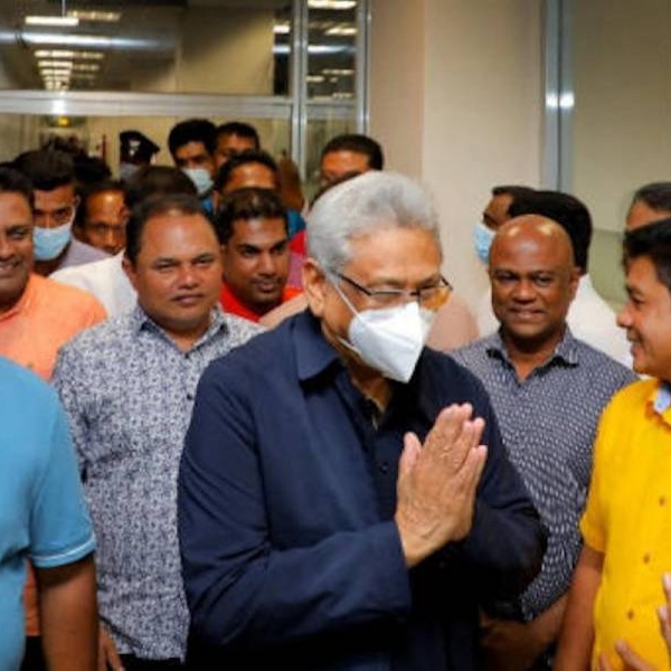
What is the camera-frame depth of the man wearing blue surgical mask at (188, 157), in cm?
580.5
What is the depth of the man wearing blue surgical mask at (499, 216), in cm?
425.0
